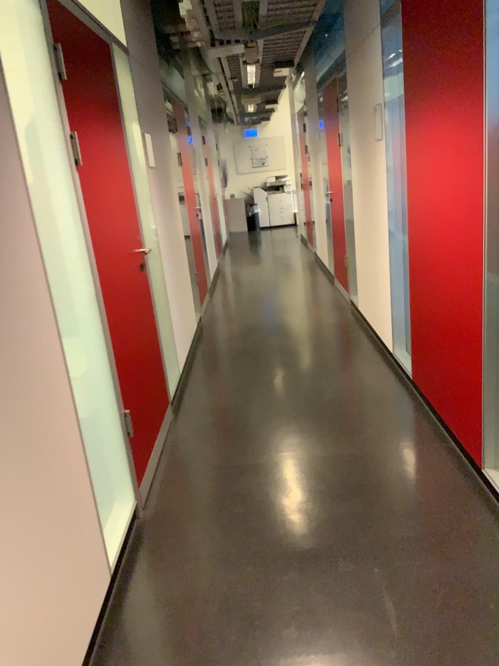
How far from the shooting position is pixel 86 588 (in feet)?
5.66

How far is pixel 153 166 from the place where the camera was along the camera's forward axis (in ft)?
12.8

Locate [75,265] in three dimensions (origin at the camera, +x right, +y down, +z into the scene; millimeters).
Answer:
(-629, -219, 2020)

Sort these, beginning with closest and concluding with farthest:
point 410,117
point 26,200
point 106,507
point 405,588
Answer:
point 26,200 < point 405,588 < point 106,507 < point 410,117

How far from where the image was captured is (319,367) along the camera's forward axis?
13.1 ft

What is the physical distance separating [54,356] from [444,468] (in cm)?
182

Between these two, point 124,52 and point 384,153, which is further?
point 384,153

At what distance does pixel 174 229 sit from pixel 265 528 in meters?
2.77

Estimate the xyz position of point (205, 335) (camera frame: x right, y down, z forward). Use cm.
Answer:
(-39, 9, 497)

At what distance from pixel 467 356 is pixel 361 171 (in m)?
2.08

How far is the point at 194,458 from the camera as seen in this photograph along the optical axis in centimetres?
293

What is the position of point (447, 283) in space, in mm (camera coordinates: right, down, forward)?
(904, -191, 2527)

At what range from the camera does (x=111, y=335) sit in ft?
8.07

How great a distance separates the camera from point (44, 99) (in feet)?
6.50

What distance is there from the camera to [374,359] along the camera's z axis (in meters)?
4.00

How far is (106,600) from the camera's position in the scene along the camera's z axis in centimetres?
198

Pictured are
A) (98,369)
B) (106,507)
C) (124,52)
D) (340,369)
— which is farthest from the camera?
(340,369)

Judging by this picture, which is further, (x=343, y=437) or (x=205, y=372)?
(x=205, y=372)

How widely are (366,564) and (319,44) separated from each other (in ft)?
13.5

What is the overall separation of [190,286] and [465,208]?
3.02 metres

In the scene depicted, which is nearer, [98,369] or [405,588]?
[405,588]

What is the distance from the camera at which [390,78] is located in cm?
325

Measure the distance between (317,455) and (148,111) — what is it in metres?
2.41
